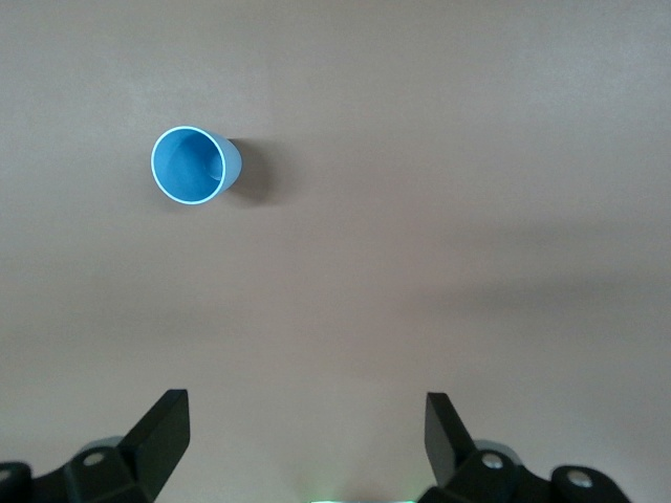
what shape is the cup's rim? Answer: round
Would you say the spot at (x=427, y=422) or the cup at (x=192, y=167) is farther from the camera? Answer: cup at (x=192, y=167)
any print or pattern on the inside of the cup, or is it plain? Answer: plain, no pattern
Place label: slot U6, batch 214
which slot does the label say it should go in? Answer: slot U6
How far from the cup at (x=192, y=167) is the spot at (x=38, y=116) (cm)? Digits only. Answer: 21.2
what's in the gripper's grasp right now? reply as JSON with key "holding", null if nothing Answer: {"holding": null}
